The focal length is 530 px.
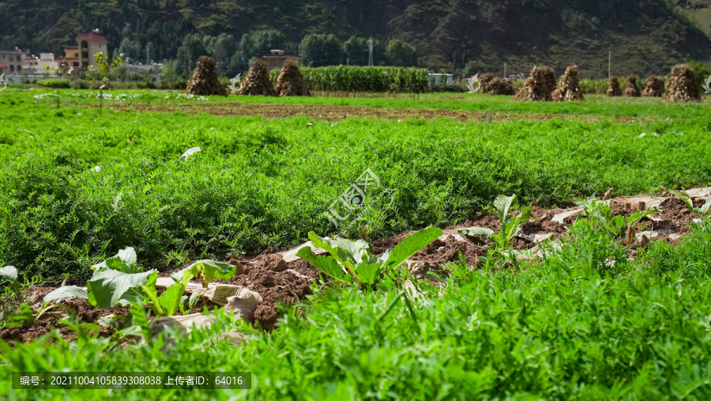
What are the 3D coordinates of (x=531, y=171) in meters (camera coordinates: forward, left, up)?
(5.41, -1.79, 0.30)

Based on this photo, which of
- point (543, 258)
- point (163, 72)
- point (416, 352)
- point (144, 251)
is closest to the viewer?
point (416, 352)

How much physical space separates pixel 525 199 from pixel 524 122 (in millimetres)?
5556

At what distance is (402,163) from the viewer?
5109 millimetres

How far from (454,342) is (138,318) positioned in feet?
3.23

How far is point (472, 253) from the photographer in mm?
3514

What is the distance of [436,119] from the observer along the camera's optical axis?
42.3ft

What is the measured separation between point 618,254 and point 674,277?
0.83 feet

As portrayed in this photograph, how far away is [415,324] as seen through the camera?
1.69 meters

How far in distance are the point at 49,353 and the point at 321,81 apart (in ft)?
139

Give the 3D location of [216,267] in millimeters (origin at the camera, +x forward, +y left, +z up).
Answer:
(2855, 748, -360)

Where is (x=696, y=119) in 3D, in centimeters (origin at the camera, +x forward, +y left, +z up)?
(1102, -706, 167)

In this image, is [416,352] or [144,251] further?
[144,251]

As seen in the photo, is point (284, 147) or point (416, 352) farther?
point (284, 147)

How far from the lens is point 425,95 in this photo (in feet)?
122

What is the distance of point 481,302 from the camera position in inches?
68.4

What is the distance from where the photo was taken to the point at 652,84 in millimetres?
39875

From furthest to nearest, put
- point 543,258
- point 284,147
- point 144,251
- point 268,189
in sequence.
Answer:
point 284,147 > point 268,189 > point 144,251 > point 543,258

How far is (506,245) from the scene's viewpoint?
3340 millimetres

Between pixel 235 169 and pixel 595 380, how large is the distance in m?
3.97

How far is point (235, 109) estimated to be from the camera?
18703 millimetres

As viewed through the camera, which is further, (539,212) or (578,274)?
(539,212)

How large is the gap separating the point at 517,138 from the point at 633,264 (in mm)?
5688
